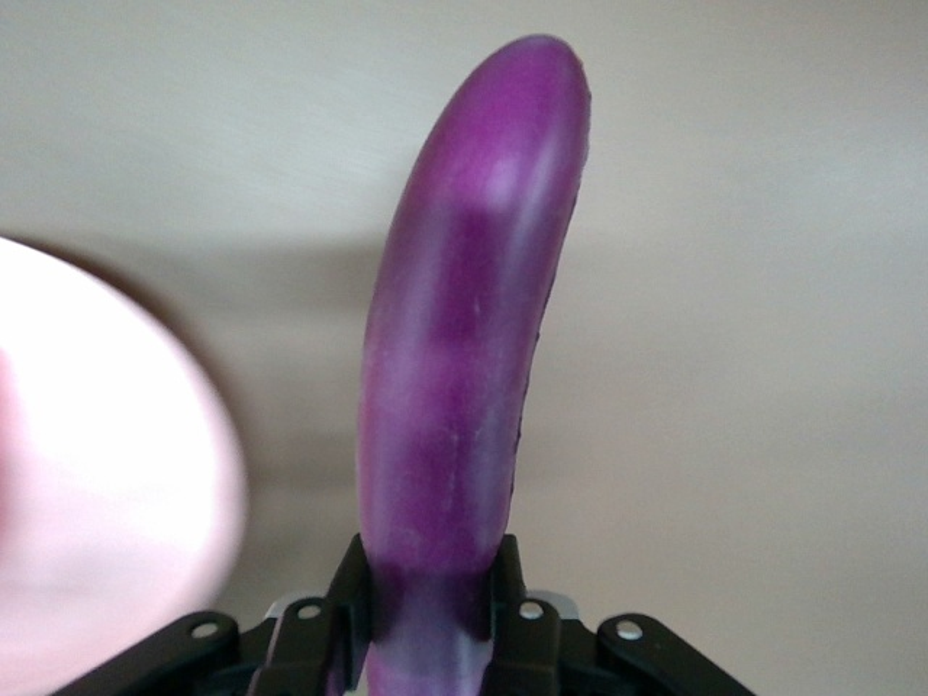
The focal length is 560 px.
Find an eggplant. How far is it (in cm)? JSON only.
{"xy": [474, 239], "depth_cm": 10.5}
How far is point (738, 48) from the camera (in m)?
0.25
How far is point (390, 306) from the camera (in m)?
0.12
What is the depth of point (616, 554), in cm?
30.3
